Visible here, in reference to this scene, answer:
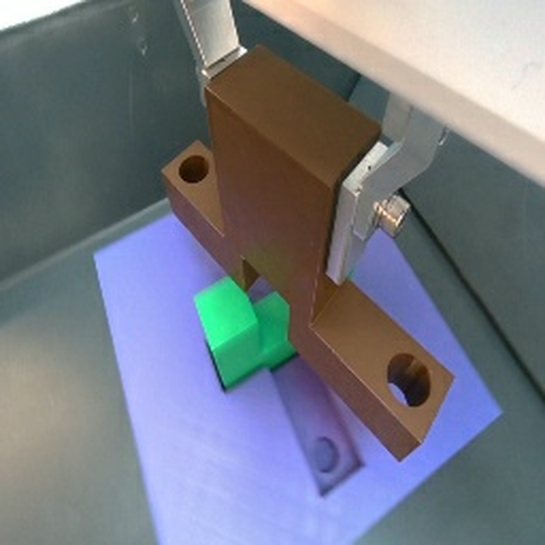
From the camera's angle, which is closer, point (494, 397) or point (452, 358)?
point (452, 358)

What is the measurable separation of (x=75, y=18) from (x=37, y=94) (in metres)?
0.056

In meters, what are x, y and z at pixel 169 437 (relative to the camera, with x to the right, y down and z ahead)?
(-0.066, 0.084, 0.223)

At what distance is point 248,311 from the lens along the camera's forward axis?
200 millimetres

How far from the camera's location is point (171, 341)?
0.249 metres

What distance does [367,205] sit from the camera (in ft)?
0.351

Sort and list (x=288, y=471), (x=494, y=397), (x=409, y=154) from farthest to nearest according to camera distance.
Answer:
1. (x=494, y=397)
2. (x=288, y=471)
3. (x=409, y=154)

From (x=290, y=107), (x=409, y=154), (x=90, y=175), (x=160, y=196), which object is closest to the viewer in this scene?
(x=409, y=154)

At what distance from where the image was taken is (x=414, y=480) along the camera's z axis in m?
0.211

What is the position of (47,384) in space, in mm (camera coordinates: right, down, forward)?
(-192, 74, 290)

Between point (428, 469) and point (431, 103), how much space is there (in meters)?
0.203

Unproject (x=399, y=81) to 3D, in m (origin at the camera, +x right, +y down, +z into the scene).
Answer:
(0.028, -0.031, 0.070)

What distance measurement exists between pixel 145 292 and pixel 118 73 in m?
0.149

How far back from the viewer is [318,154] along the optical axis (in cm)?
10.8

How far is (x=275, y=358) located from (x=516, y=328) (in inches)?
8.57

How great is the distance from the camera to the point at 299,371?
25.8 centimetres

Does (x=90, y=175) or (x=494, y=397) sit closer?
(x=494, y=397)

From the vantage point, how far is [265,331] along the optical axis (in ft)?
0.785

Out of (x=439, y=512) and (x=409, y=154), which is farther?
(x=439, y=512)

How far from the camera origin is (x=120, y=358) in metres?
0.244

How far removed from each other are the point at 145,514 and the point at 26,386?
139mm

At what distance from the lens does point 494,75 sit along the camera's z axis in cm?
5.9

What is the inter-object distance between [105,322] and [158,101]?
166 mm
